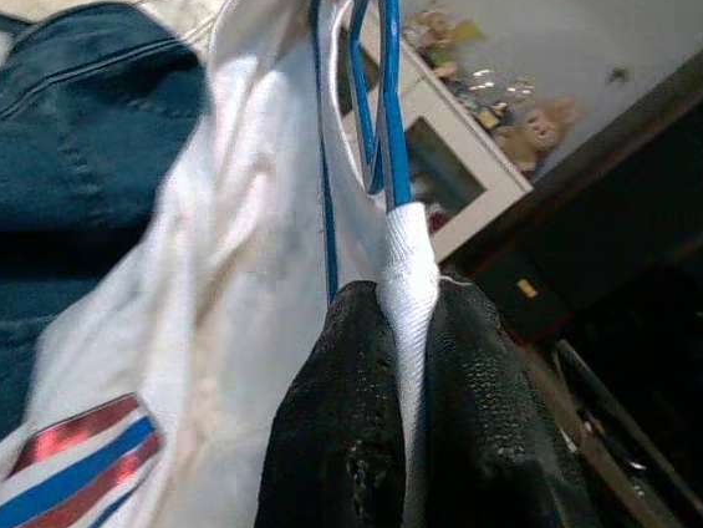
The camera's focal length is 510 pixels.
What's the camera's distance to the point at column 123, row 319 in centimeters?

18

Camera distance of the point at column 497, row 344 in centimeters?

7

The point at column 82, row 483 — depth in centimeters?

15

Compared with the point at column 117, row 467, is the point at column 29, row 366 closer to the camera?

no

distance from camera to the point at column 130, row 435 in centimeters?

16

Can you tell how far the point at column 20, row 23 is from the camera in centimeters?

28

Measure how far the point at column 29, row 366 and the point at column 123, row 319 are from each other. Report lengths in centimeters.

4

